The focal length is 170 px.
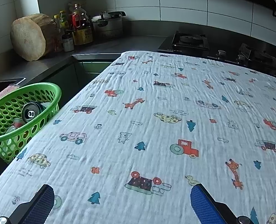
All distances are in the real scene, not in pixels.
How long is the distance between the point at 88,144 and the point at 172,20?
1124 millimetres

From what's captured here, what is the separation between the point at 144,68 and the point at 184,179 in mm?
408

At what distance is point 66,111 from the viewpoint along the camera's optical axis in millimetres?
351

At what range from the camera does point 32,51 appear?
0.83m

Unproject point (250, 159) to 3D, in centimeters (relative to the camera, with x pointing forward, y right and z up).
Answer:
(22.7, 18.8, -6.9)

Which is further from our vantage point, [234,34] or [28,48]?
[234,34]

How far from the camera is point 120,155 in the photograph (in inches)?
9.68

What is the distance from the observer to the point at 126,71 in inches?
20.51

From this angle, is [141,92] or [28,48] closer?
[141,92]

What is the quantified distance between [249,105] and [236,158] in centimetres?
19.8

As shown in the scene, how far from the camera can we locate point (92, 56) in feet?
2.69

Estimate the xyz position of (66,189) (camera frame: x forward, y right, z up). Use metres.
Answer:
(0.196, -0.096, -0.103)

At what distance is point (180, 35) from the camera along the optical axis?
2.847 ft

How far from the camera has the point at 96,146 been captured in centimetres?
26.3

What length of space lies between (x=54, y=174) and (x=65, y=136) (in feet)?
0.27

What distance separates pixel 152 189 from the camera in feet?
0.65

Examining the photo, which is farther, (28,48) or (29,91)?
(28,48)

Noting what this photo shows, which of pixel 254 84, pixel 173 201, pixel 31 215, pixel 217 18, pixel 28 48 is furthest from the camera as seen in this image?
pixel 217 18

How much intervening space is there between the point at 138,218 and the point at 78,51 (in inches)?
36.78

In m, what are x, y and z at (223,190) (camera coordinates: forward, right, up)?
(0.189, 0.119, -0.099)

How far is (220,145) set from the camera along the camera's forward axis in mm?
256

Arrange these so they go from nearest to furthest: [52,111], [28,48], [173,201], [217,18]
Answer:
1. [173,201]
2. [52,111]
3. [28,48]
4. [217,18]

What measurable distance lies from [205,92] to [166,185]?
27.9 centimetres
